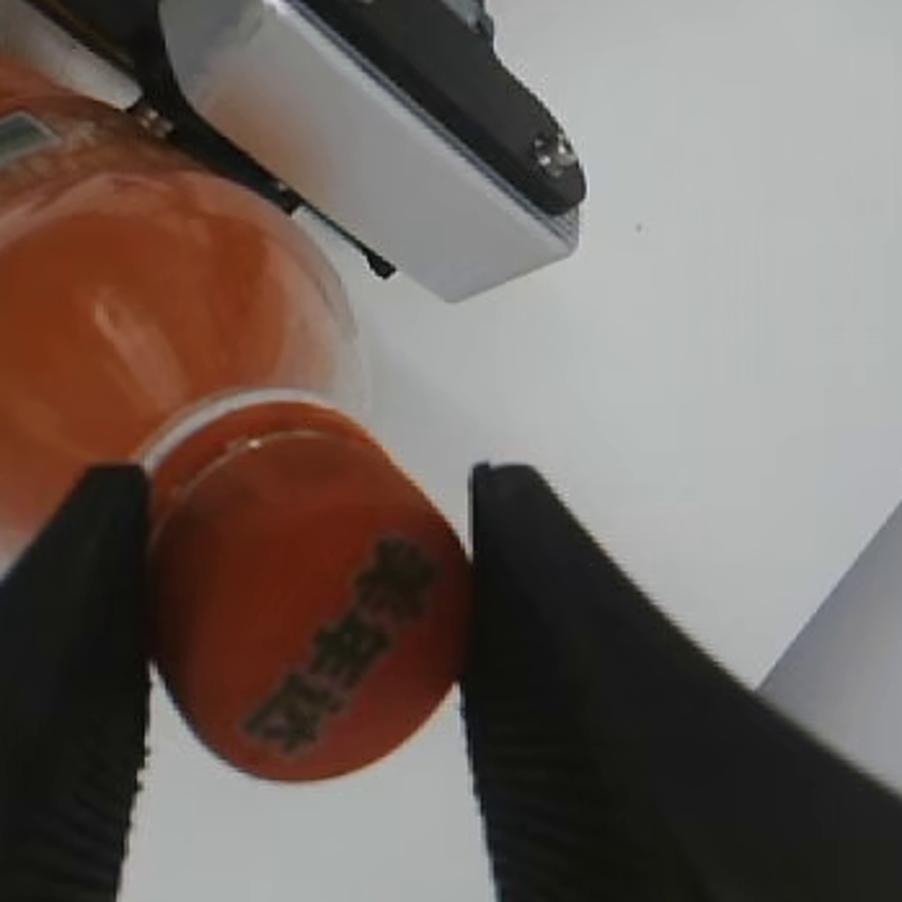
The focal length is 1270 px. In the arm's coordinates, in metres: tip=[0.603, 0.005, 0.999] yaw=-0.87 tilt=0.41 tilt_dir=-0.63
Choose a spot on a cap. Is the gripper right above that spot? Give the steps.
Cap: at (314, 624)
Where the gripper would land: (314, 564)
Error right in the picture ~ -0.005 m
Error up in the picture ~ 0.003 m
Picture right, in the arm's axes = (cos(yaw), sin(yaw)) = (cos(-0.87), sin(-0.87)) = (0.645, -0.764)
Picture up, in the arm's axes = (-sin(yaw), cos(yaw)) = (0.764, 0.645)
Move = error right * picture right + error up * picture up = -0.005 * (0.645, -0.764) + 0.003 * (0.764, 0.645) = (-0.001, 0.006) m
Goal = tip + move = (0.603, 0.005) + (-0.001, 0.006) = (0.602, 0.011) m
Distance to move = sqrt((-0.001)**2 + 0.006**2) = 0.006 m
Lined up (within 0.02 m)? 0.006 < 0.02, so yes
